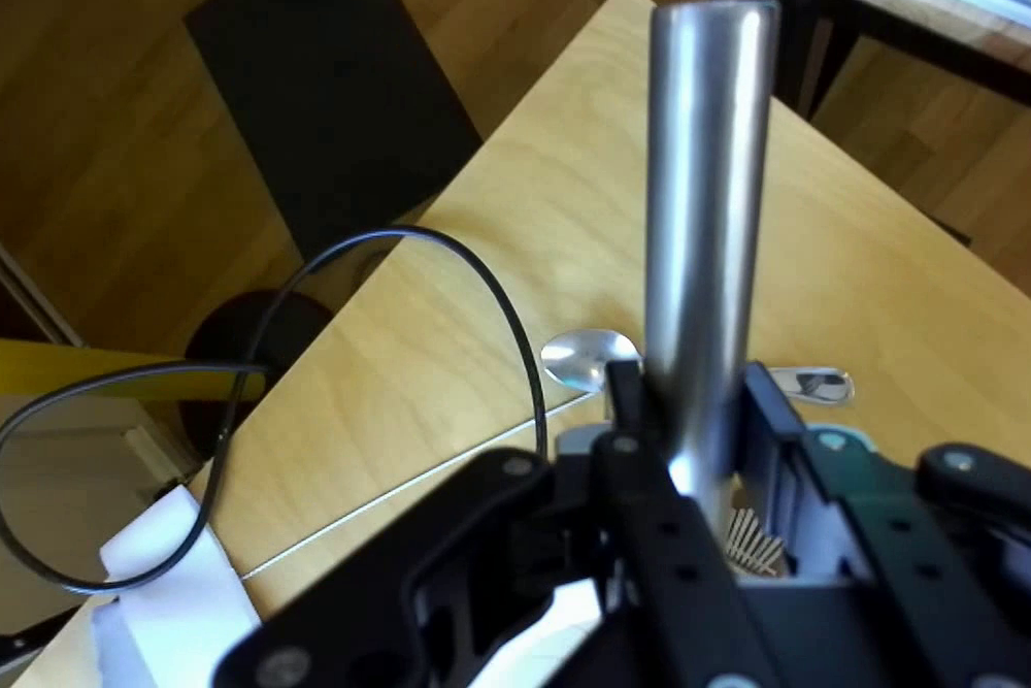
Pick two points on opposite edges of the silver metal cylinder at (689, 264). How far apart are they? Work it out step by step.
Physical size: about 2.0 cm
Endpoints: (647, 262), (753, 269)
Size in pixels = sqrt((753 - 647)^2 + (269 - 262)^2) = 106 px
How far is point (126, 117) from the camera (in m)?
1.476
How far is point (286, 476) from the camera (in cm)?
54.0
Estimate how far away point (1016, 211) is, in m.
1.131
